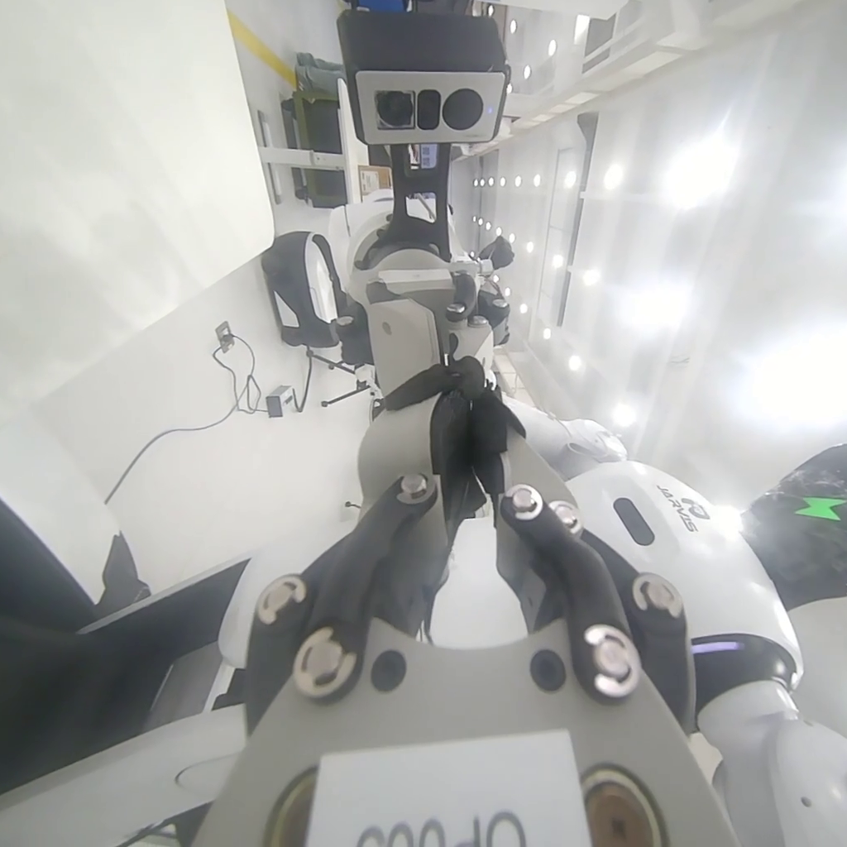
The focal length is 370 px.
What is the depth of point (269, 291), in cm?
217.9
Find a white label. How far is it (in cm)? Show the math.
Location: (510, 791)
Edges: (316, 788), (580, 788)
Span in pixels = 580 - 316 = 264 px
Physical span: about 3.7 cm
Depth = focal length * physical span / span in pixels = 370 * 3.7 / 264 = 5.2 cm
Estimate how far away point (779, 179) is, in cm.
255.0
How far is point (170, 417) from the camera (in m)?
1.335
